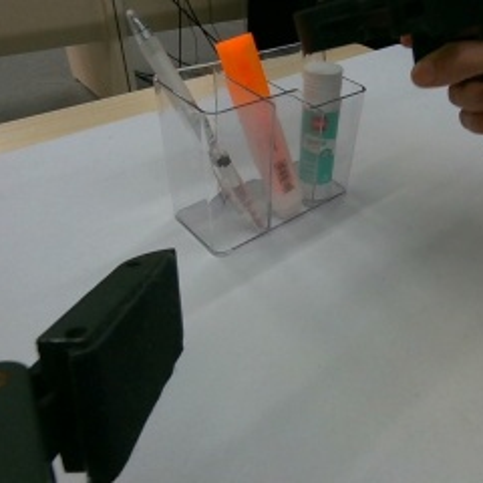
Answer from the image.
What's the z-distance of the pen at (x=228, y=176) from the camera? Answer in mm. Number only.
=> 251
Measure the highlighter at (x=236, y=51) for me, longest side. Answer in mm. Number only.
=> 118
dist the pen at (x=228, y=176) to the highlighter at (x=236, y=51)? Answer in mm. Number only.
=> 79
